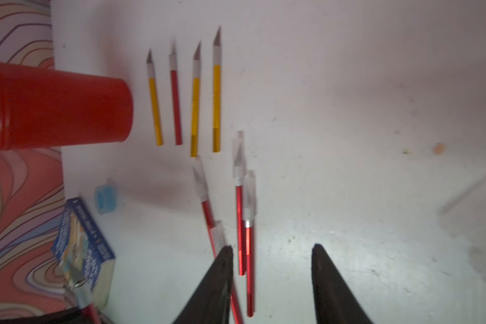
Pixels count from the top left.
Is the translucent protective cap at (250, 178) less than 300 millimetres from where the fingers end? Reply YES or NO. YES
gripper pushed 400 millimetres where it points... still short of the small blue tape roll at (105, 194)? Reply YES or NO. NO
How far do I shift left or right to line up with the small blue tape roll at (105, 194), in mm? Use signs: + is left. 314
